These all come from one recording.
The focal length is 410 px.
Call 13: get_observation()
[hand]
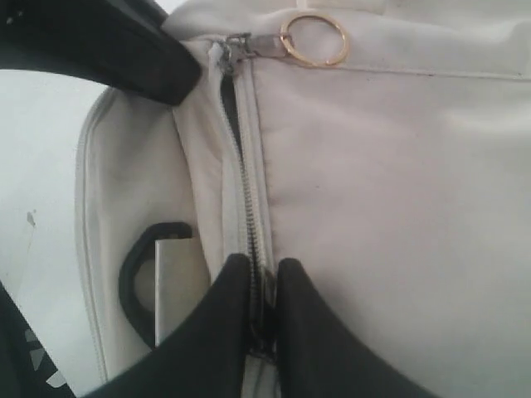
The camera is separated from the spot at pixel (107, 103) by 19.0 cm.
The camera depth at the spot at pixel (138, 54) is 17.2 cm.
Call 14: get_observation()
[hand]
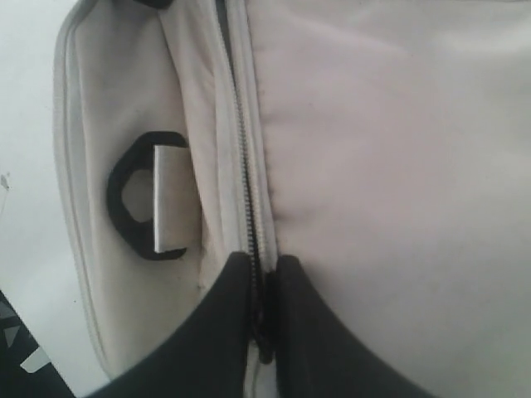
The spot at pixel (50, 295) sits 36.7 cm from the camera.
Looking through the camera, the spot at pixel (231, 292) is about 9.4 cm away.
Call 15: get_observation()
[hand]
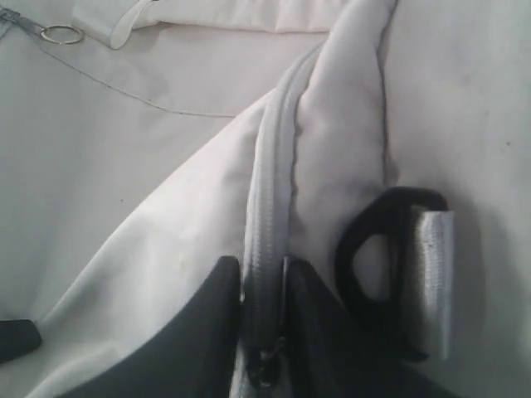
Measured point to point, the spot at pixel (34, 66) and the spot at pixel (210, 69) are 13.2 cm apart.
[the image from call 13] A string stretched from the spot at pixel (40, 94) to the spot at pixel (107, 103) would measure 28.1 cm.
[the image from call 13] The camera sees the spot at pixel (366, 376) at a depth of 6.6 cm.
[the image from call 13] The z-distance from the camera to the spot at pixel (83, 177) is 18.7 cm.
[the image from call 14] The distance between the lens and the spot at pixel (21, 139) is 39.1 cm.
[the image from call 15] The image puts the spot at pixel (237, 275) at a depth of 10.4 cm.
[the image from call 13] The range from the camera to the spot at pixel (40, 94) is 41.9 cm.
